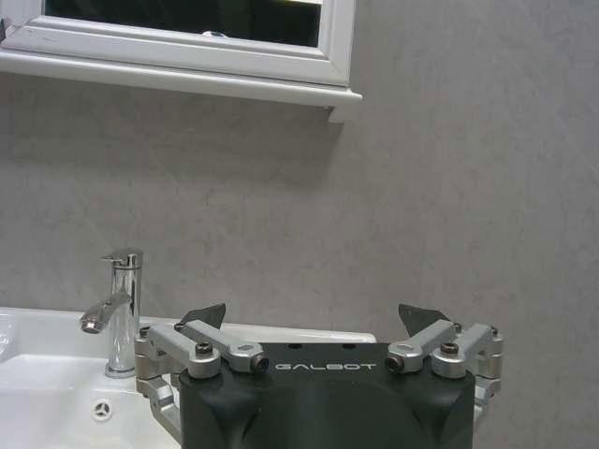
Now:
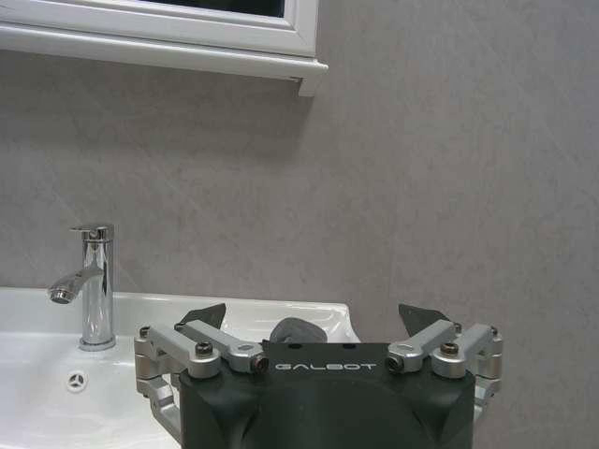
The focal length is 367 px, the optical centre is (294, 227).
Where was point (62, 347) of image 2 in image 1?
[88, 373]
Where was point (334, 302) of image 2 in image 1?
[361, 332]
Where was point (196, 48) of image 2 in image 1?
[230, 77]
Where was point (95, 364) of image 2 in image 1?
[121, 392]
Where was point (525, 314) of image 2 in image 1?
[560, 349]
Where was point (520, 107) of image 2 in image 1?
[555, 134]
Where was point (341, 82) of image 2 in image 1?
[371, 109]
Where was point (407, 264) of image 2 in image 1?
[436, 294]
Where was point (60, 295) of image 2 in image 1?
[91, 325]
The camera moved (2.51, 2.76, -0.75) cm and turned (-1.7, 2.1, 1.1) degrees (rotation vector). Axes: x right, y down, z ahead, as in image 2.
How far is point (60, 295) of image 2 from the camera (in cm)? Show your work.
Same point in image 1: (91, 325)
Lens distortion: small
Corrected for the turn = (91, 325) rotated by (1.7, -2.1, -1.1) degrees = (77, 319)
Parallax in y = 319 - 295 = 24 px
Pixels from centre = 319 - 227 = 92 px
Depth = (focal length * move down - pixels from centre * move ahead) / parallax = (367 * 2.76 - 92 * (-0.75)) / 24 = (1012.92 - (-69)) / 24 = 1081.92 / 24 = 45.1 cm
